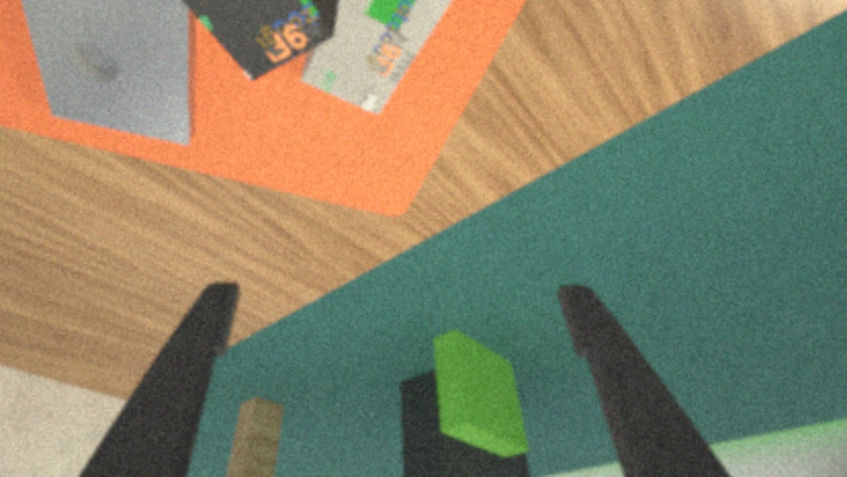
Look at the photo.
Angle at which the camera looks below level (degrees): 39 deg
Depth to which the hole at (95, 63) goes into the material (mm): 10 mm
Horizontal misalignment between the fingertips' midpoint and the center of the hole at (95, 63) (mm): 196 mm
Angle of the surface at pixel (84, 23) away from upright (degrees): 90 deg
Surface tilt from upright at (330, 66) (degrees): 90 deg
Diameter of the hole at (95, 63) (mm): 29 mm
